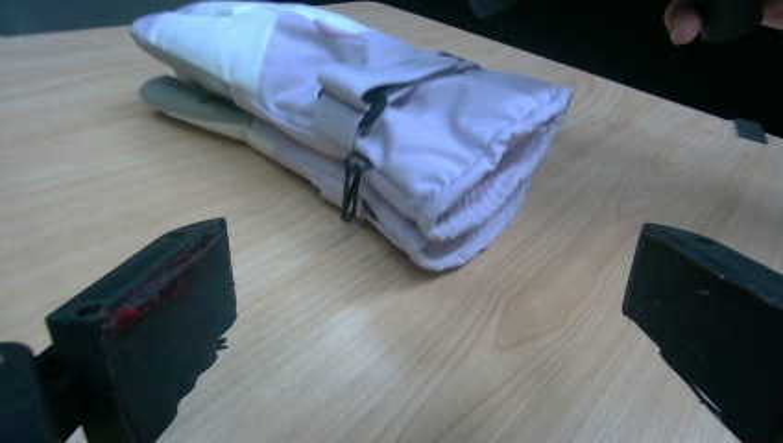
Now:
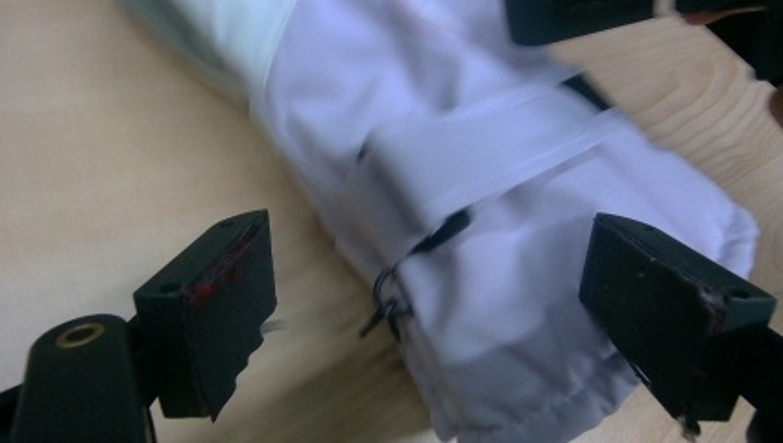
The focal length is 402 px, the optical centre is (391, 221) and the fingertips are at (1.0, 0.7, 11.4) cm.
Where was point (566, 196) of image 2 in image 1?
[444, 92]
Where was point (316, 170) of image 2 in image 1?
[298, 129]
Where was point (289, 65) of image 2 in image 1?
[270, 74]
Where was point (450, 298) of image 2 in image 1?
[387, 142]
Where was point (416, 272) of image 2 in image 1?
[365, 142]
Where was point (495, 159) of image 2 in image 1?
[396, 72]
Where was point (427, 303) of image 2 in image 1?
[375, 152]
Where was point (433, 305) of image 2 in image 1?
[379, 152]
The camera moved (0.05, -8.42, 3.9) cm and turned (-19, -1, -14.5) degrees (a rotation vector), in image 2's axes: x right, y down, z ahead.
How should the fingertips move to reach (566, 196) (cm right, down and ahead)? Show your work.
Same point in image 1: (444, 92)
Lens distortion: small
Without the rotation = (444, 92) rotated by (19, 1, 14.5) degrees = (517, -55)
Disparity in y = -55 - 196 = -251 px
Pixels from centre = -55 - 221 = -276 px
Depth = (focal length · move down - pixels from centre · move ahead) / disparity = (402 · (-8.42) - (-276) · 3.9) / (-251) = (-3384.84 - (-1076.4)) / (-251) = -2308.44 / (-251) = 9.2 cm
Right of the camera = (x - centre x) · depth / focal length = (566 - 391) · 9.2 / 402 = 4.0 cm
Down from the camera = (y - centre y) · depth / focal length = (196 - 221) · 9.2 / 402 = -0.6 cm
From the fingertips = (right, down, depth) - fingertips = (4.0, -0.6, 9.2) - (1.0, 0.7, 11.4) = (3.0, -1.3, -2.2) cm
Would closing now pinch that exact spot? no
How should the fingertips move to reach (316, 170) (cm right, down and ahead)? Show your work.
Same point in image 1: (298, 129)
Lens distortion: small
Without the rotation = (298, 129) rotated by (19, 1, 14.5) degrees = (340, -51)
Disparity in y = -51 - 170 = -221 px
Pixels from centre = -51 - 221 = -272 px
Depth = (focal length · move down - pixels from centre · move ahead) / disparity = (402 · (-8.42) - (-272) · 3.9) / (-221) = (-3384.84 - (-1060.8)) / (-221) = -2324.04 / (-221) = 10.5 cm
Right of the camera = (x - centre x) · depth / focal length = (316 - 391) · 10.5 / 402 = -2.0 cm
Down from the camera = (y - centre y) · depth / focal length = (170 - 221) · 10.5 / 402 = -1.3 cm
From the fingertips = (right, down, depth) - fingertips = (-2.0, -1.3, 10.5) - (1.0, 0.7, 11.4) = (-3.0, -2.0, -0.9) cm
Would closing now pinch that exact spot? no
